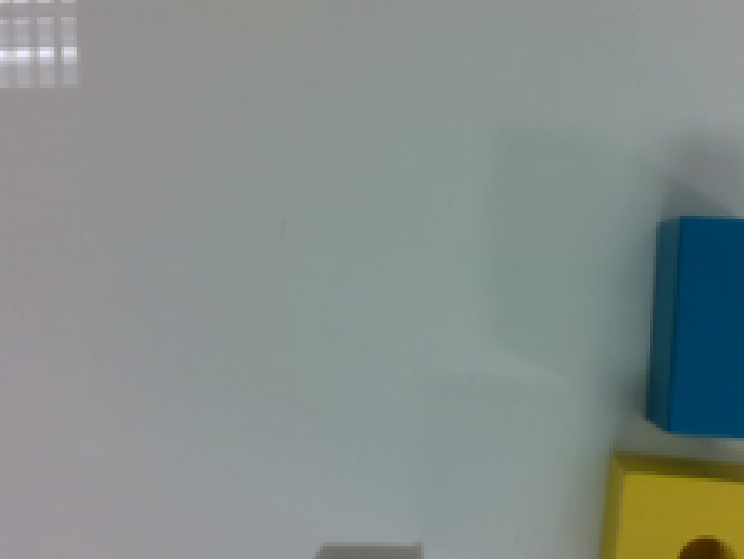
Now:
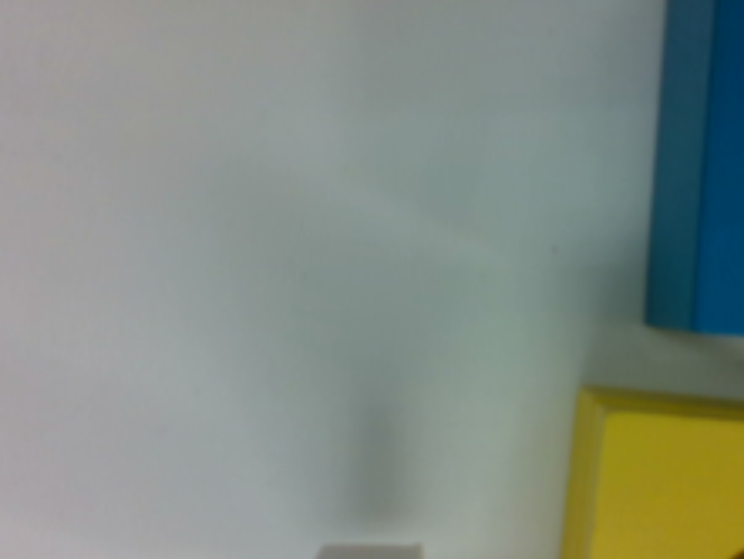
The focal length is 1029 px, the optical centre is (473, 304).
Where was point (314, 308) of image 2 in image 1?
[469, 409]
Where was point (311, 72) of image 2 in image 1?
[468, 285]
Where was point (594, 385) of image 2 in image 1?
[618, 451]
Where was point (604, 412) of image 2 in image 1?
[623, 471]
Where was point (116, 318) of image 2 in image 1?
[365, 415]
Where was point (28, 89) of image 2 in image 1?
[321, 296]
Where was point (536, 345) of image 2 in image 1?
[588, 429]
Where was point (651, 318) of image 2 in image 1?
[649, 415]
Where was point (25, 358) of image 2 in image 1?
[318, 436]
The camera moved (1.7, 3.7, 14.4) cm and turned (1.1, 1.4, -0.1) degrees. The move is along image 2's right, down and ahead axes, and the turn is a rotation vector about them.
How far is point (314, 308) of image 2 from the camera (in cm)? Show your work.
In image 1: (469, 409)
Lens distortion: small
Corrected for the turn = (469, 409) rotated by (-1.1, -1.4, 0.1) degrees = (444, 429)
Shift in x = 444 - 314 = 130 px
Pixels from centre = 444 - 473 = -29 px
Depth = (focal length * move right - pixels from centre * move ahead) / shift = (1029 * 1.7 - (-29) * 14.4) / 130 = (1749.3 - (-417.6)) / 130 = 2166.9 / 130 = 16.7 cm
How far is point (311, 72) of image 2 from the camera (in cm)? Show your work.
In image 1: (468, 285)
Lens distortion: small
Corrected for the turn = (468, 285) rotated by (-1.1, -1.4, 0.1) degrees = (443, 305)
Shift in y = 305 - 72 = 233 px
Pixels from centre = 305 - 304 = 1 px
Depth = (focal length * move down - pixels from centre * move ahead) / shift = (1029 * 3.7 - 1 * 14.4) / 233 = (3807.3 - 14.4) / 233 = 3792.9 / 233 = 16.3 cm
